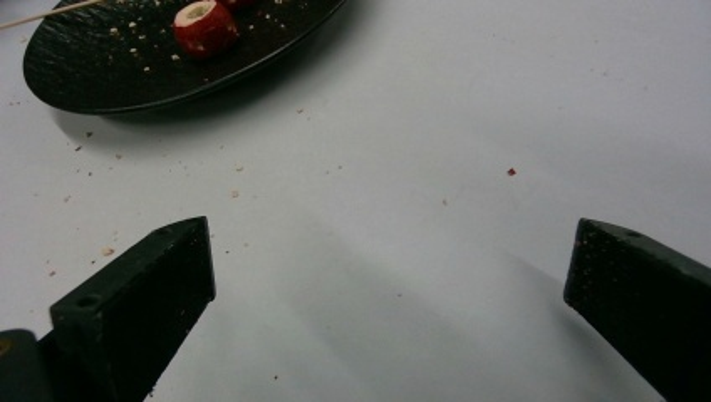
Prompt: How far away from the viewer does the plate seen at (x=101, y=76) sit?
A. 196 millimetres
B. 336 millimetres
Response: A.

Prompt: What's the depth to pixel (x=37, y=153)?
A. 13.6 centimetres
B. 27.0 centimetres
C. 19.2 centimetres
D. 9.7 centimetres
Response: C.

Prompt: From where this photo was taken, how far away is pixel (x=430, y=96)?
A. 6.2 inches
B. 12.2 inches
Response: A.

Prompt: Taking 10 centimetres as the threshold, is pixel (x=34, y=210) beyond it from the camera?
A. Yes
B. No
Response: A.

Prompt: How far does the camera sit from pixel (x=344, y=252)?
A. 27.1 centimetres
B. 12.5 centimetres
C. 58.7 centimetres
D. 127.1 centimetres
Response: B.

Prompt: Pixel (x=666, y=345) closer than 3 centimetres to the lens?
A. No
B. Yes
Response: A.

